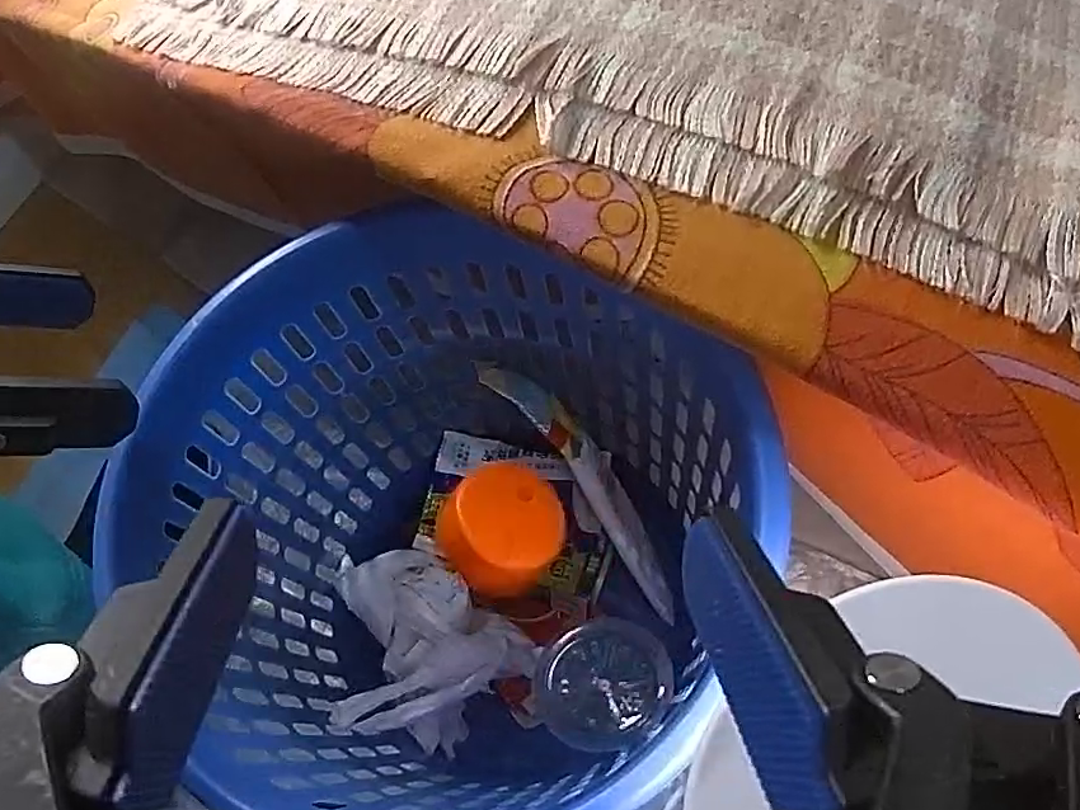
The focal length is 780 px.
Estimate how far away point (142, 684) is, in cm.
7.3
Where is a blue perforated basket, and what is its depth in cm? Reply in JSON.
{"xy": [254, 439], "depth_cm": 35.4}
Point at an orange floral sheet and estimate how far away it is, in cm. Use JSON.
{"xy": [966, 363], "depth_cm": 17.3}
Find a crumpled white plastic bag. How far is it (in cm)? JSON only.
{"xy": [419, 630], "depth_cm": 39.2}
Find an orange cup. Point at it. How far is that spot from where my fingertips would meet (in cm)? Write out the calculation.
Where the fingertips would meet: at (466, 521), depth ≈ 12.9 cm
Orange cup: at (505, 531), depth ≈ 36.5 cm
Ahead = object depth - fingertip depth = 36.5 - 12.9 = 23.6 cm
Right of the fingertips ≈ 2.0 cm
Down from the fingertips ≈ 7.2 cm
Straight-line distance = √(ahead² + right² + down²) = √(23.6² + 2.0² + 7.2²) = 24.8 cm
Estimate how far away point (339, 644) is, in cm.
41.1
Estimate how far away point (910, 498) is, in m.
0.242
